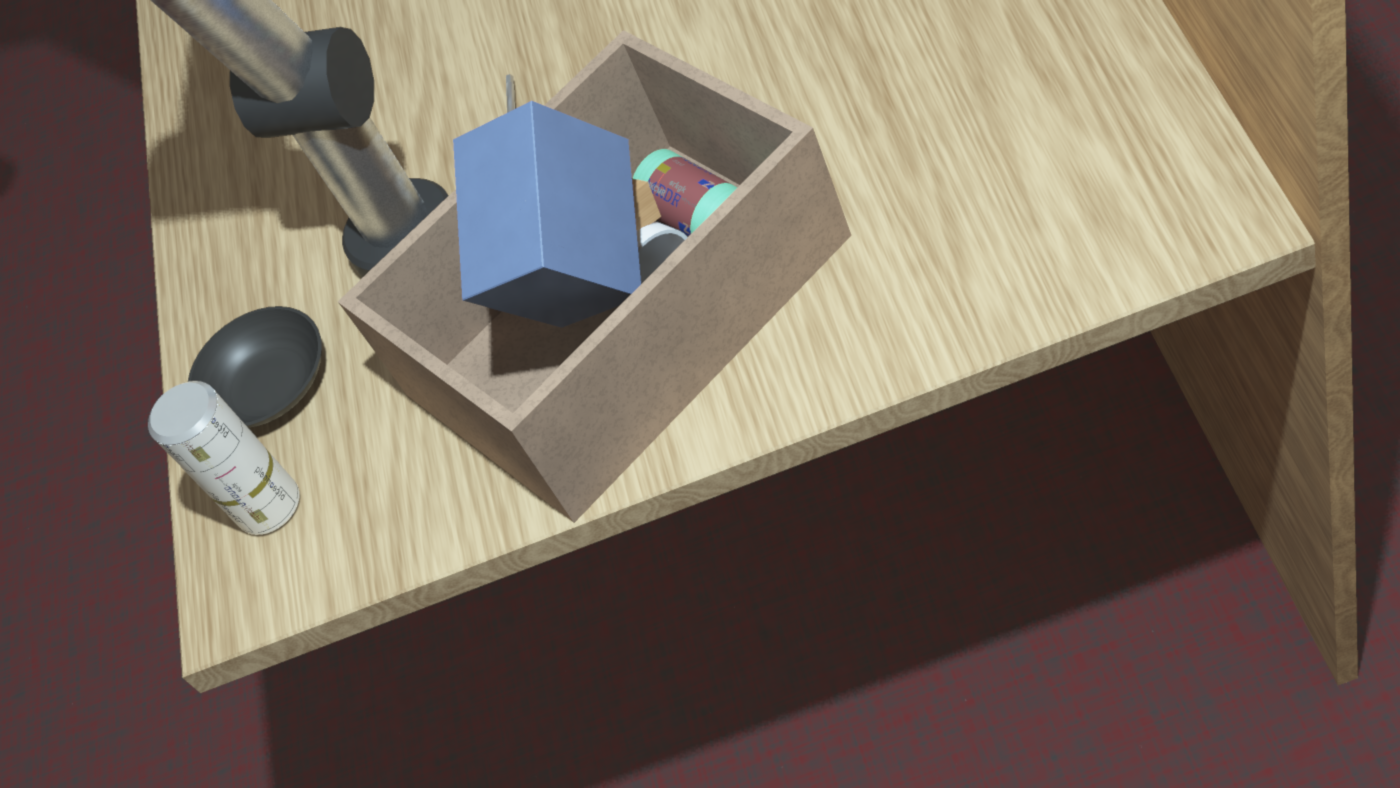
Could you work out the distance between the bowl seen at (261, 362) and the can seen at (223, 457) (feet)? 0.6ft.
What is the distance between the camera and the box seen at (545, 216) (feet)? 4.0ft.
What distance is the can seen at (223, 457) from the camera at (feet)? 4.2ft.
